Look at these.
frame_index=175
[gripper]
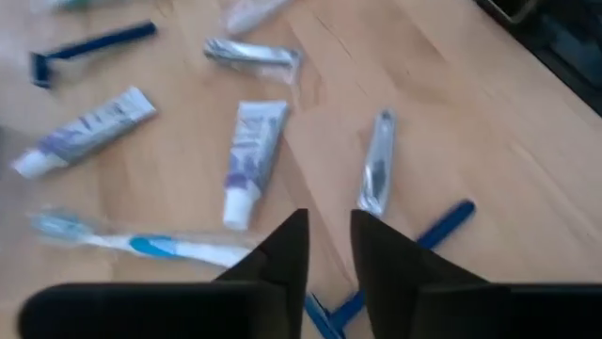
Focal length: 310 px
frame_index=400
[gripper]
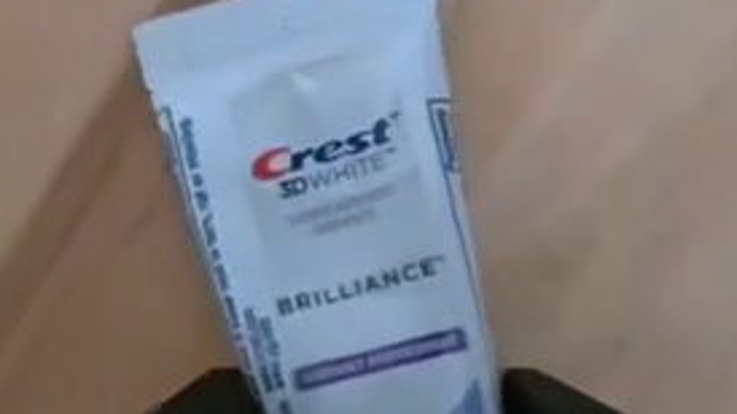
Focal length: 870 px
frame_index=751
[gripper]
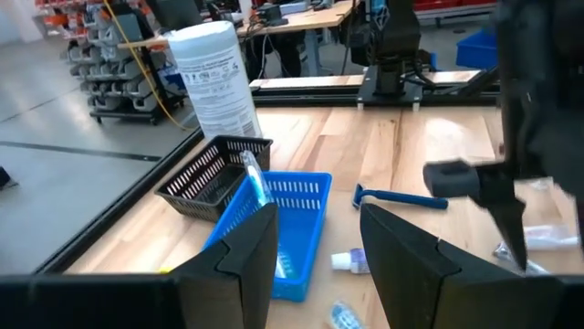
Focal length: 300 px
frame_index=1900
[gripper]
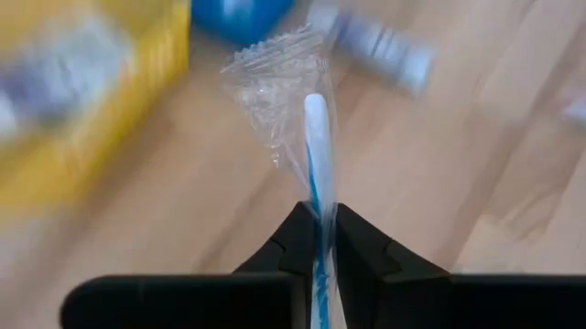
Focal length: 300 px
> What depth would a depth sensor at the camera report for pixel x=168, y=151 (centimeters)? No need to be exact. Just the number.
20
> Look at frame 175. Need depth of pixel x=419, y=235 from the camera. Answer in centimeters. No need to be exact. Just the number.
18
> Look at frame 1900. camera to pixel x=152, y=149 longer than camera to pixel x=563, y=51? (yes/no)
no
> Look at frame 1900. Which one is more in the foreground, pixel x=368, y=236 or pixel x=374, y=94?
pixel x=368, y=236
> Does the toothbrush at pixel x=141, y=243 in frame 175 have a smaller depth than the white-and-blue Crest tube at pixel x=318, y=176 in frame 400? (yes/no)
no
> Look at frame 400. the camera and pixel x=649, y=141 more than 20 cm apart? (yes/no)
no
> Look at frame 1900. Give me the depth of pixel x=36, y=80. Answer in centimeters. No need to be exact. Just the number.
18
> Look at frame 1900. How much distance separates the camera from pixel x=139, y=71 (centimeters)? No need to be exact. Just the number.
16
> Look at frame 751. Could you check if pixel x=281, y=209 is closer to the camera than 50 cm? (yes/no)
yes
